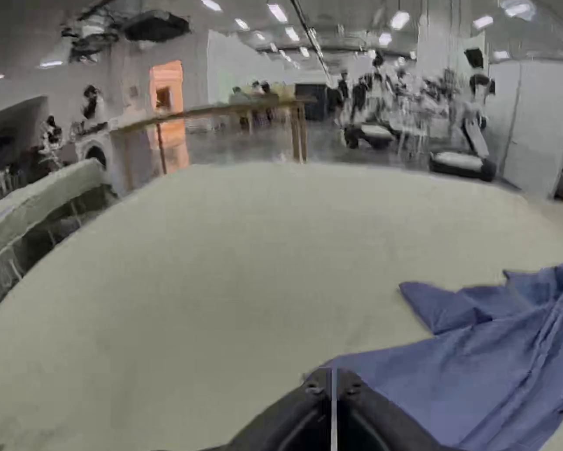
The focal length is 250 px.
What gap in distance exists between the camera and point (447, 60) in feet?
12.65

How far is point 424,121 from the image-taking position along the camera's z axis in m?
3.23

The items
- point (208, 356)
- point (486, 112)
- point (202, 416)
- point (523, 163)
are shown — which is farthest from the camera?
point (486, 112)

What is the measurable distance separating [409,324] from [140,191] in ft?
3.27

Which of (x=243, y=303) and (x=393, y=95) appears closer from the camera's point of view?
(x=243, y=303)

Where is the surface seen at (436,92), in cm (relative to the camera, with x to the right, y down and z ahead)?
(139.2, -135.8, 187.3)

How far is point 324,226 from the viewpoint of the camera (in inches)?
19.51

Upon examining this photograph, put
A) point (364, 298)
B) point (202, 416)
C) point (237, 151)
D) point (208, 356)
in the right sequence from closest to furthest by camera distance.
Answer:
point (202, 416), point (208, 356), point (364, 298), point (237, 151)

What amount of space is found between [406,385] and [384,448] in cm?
16.8

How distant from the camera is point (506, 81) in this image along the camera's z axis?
206.1 centimetres

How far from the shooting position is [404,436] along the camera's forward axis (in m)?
0.05

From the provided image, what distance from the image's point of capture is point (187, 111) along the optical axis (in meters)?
1.70

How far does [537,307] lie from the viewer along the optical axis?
7.85 inches

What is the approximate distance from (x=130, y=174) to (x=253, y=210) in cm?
211.4

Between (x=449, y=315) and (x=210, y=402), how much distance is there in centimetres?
28.8

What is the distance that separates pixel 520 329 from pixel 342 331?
23.7cm

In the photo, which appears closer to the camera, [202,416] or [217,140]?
[202,416]

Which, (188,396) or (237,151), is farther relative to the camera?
(237,151)

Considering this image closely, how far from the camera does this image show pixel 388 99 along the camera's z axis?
122.38 inches

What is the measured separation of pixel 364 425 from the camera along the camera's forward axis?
0.06 m

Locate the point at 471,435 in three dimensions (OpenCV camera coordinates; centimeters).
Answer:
(15.7, 18.2, 11.5)

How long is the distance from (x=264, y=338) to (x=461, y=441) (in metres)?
0.23

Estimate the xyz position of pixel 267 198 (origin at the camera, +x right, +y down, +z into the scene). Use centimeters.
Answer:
(-3.8, -7.2, 66.2)
